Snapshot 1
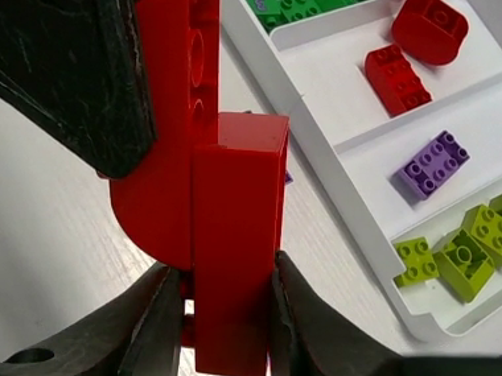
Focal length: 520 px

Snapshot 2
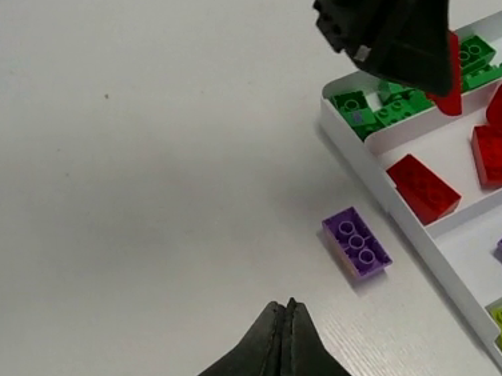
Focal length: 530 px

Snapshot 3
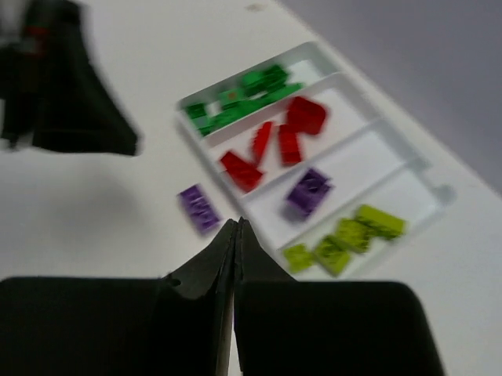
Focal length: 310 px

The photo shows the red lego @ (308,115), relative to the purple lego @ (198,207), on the right.
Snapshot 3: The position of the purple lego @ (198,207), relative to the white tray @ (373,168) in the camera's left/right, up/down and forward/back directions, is 25.9 cm to the left, 5.7 cm down and 6.2 cm back.
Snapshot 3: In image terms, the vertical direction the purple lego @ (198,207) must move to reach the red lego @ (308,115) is up.
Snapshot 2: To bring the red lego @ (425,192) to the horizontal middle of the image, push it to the left.
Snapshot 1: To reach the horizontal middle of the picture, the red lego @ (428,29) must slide left.
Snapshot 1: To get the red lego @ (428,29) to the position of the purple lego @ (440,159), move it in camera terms 0.1 cm to the right, 11.4 cm down and 2.4 cm back.
